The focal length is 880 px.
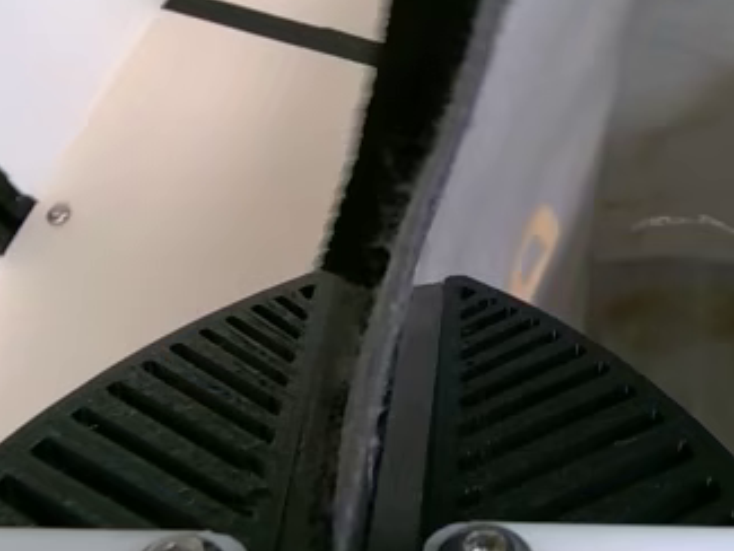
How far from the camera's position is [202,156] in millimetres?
548

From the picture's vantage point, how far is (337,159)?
20.84 inches

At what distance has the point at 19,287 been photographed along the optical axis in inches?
21.22

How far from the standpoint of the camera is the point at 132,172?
0.55m

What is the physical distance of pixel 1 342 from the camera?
1.733ft

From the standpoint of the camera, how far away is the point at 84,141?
0.57 metres

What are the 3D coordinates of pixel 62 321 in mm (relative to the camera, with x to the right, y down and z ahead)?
(-174, 26, 526)

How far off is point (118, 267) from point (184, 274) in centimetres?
4.1

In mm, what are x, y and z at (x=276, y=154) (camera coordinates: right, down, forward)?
(-54, -74, 538)

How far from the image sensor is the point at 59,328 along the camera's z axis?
52.4 centimetres

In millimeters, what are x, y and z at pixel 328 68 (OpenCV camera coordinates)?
(-24, -131, 555)

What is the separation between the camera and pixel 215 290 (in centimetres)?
51.3

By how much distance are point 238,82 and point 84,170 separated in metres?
0.11

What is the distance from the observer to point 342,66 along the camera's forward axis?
21.81 inches
